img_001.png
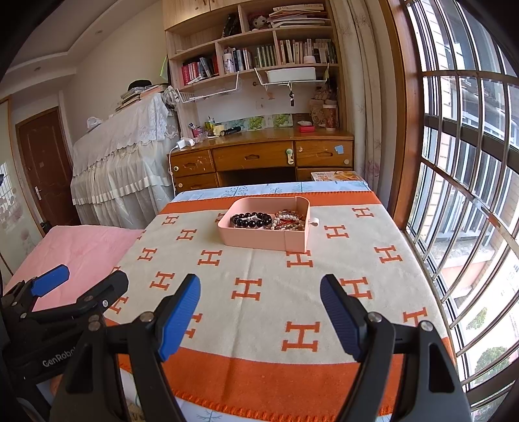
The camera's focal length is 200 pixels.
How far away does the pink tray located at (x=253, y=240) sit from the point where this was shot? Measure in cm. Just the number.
38.0

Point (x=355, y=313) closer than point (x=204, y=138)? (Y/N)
Y

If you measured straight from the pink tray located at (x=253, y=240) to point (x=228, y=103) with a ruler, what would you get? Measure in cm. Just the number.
146.8

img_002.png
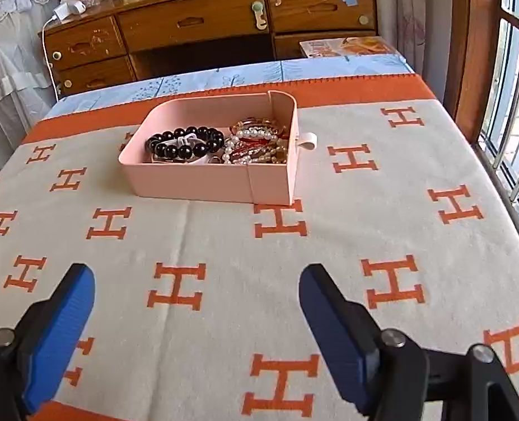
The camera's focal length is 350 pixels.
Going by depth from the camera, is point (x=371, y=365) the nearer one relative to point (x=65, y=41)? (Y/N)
Y

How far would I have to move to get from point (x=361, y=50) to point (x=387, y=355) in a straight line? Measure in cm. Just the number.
85.3

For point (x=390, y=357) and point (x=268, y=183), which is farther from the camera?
point (x=268, y=183)

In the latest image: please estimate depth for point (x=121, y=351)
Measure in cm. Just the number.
23.4

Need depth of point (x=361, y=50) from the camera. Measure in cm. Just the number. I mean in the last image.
77.4

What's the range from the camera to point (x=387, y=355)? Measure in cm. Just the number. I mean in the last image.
7.8

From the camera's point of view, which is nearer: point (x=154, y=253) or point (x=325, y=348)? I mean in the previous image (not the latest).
point (x=325, y=348)

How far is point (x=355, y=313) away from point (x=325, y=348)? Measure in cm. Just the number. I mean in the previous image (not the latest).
18.0

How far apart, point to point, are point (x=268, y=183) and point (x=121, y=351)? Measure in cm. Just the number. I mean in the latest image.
18.8

